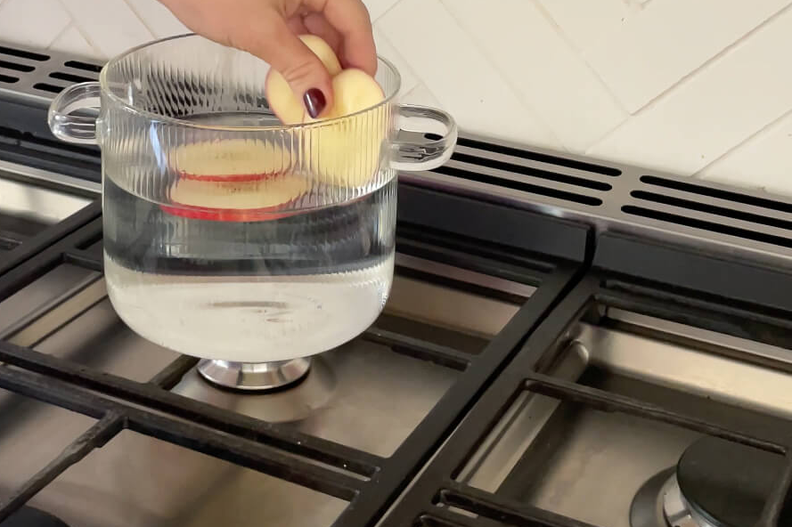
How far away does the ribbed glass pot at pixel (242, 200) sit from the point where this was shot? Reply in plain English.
The ribbed glass pot at pixel (242, 200) has a depth from the camera of 111.9 cm.
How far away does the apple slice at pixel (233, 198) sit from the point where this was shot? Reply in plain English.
The apple slice at pixel (233, 198) has a depth from the camera of 112.0 cm.
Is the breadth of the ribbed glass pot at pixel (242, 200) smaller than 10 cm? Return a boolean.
false
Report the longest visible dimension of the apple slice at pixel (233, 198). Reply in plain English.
Measured along its longest side, the apple slice at pixel (233, 198) is about 7.3 cm.
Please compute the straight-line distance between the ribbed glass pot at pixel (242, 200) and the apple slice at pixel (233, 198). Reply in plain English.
The estimated distance from the apple slice at pixel (233, 198) to the ribbed glass pot at pixel (242, 200) is 0.5 cm.
